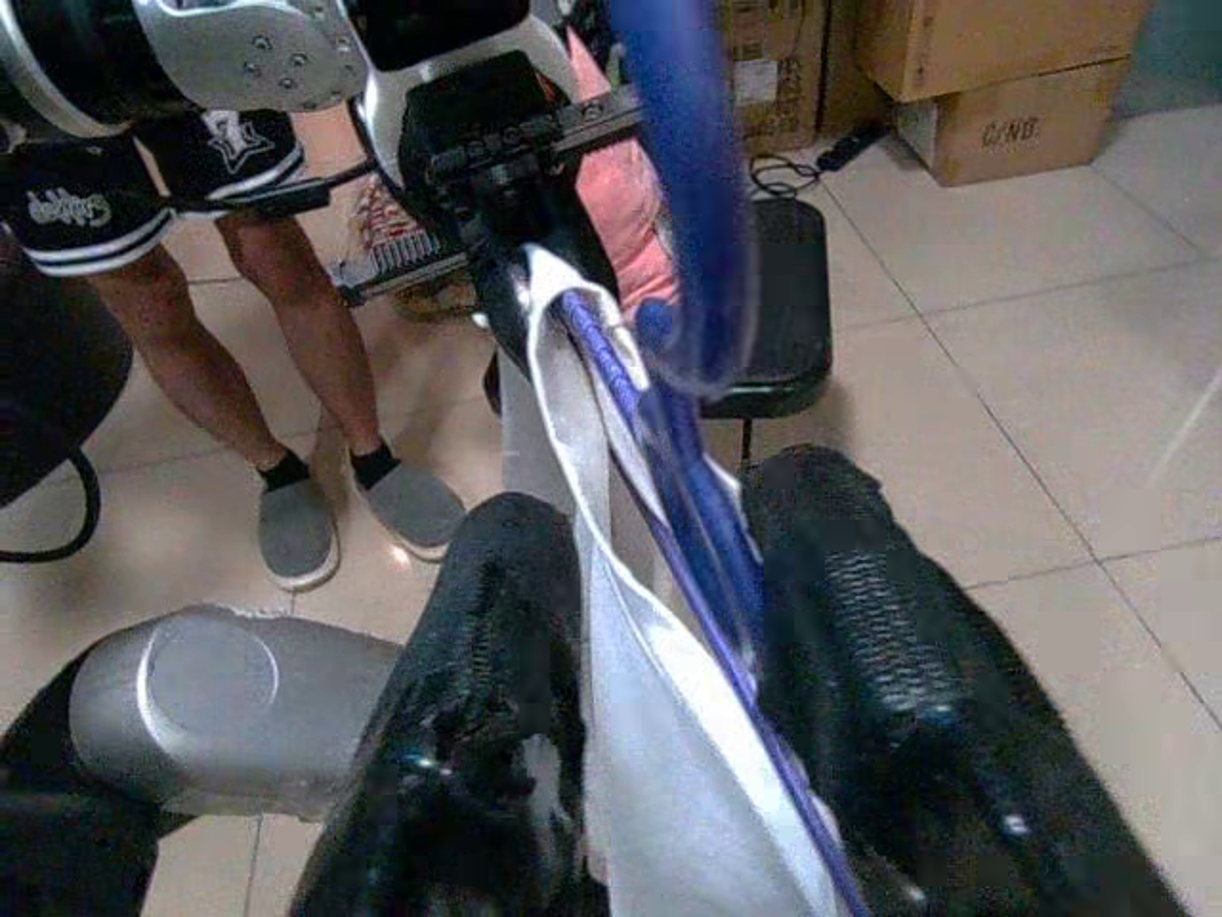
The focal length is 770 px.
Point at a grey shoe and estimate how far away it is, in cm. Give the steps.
Position in the image: (298, 543)
Edges: (260, 547), (333, 526)
Apparent span = √((333 - 260)² + (547 - 526)²) = 76 px
Real span ≈ 11.2 cm
Distance = focal length × real span / apparent span = 770 × 11.2 / 76 = 113.5 cm
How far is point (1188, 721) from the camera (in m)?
0.87
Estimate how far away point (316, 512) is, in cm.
119.8
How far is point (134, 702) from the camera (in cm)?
30.2
